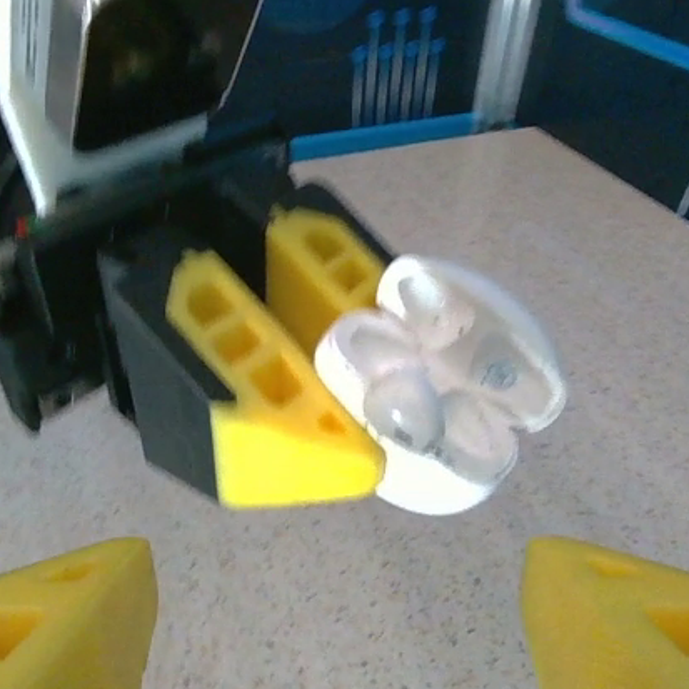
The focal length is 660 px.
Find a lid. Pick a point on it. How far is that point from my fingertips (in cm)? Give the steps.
Where the fingertips would meet: pixel (337, 569), depth: about 9.3 cm
Lid: pixel (446, 371), depth: about 14.2 cm
Ahead = object depth - fingertip depth = 14.2 - 9.3 = 4.9 cm
Right of the fingertips: about 2.4 cm
Down from the fingertips: about -2.5 cm
Distance = sqrt(ahead^2 + right^2 + down^2) = sqrt(4.9^2 + 2.4^2 + (-2.5)^2) = 6.0 cm
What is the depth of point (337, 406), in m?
0.138
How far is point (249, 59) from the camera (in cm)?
75.6
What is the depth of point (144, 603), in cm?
8.8
